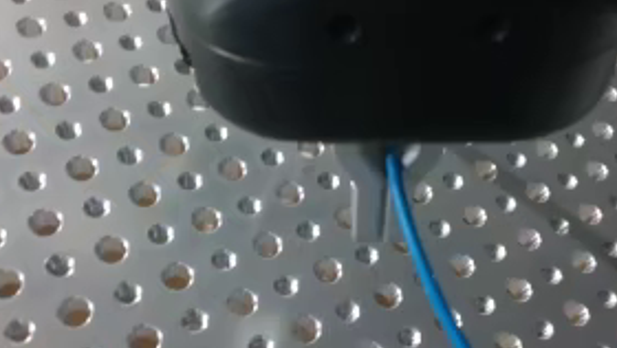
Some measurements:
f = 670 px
What distance separates the point at [25, 333] from the camera, in cm? A rough figure will do. Return JSON. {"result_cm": 18}
Check whether the distance from the camera to the point at [613, 93] is below 10 cm. Return JSON. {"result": false}
please estimate depth for the point at [199, 272]
(Unit: cm) A rough figure will do. Return JSON. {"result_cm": 20}
Compare the depth of the point at [256, 338] and the point at [613, 205]; which is closer to the camera? Return JSON. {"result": "point at [256, 338]"}
Are the camera and the point at [210, 122] separated by more than 40 cm? Return JSON. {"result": false}
Depth to the point at [197, 106], please. (Unit: cm) A rough figure will do. Return JSON. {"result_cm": 23}
